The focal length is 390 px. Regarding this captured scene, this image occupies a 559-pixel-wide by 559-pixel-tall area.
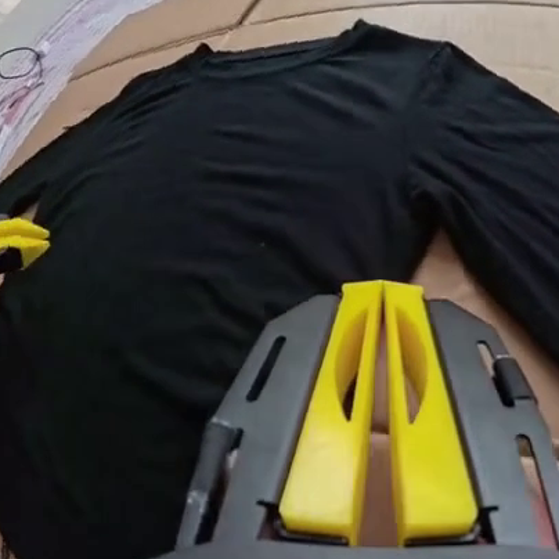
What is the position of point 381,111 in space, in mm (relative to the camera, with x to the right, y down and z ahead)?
(109, -194, 410)

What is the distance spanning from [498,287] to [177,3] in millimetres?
1138

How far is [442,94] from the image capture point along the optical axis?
15.31 inches

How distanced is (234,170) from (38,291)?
1.109 feet

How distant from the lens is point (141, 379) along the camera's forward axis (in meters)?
0.373

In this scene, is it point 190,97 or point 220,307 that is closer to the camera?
point 220,307

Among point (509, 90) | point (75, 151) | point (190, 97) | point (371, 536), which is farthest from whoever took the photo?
point (75, 151)

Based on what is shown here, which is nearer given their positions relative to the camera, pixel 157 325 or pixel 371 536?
pixel 371 536

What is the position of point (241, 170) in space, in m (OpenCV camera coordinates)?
(-0.047, -0.126, 0.450)

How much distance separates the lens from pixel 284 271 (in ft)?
1.164

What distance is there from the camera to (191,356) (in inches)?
14.08

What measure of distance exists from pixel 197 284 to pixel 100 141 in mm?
437

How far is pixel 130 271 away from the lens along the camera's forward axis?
44.8 cm

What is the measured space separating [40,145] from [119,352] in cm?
72.3

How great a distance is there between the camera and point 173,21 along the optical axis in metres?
0.868

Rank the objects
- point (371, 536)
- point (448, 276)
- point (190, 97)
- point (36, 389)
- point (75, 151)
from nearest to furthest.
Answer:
point (371, 536)
point (448, 276)
point (36, 389)
point (190, 97)
point (75, 151)

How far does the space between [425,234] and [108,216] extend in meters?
0.423

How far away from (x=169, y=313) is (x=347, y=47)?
42.9 centimetres

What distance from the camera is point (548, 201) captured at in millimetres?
280

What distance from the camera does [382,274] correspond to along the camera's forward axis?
0.308 metres

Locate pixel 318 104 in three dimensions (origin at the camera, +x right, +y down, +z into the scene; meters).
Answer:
(0.042, -0.218, 0.457)

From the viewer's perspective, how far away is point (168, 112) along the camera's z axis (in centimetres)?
60.0

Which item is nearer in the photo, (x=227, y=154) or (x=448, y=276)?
(x=448, y=276)
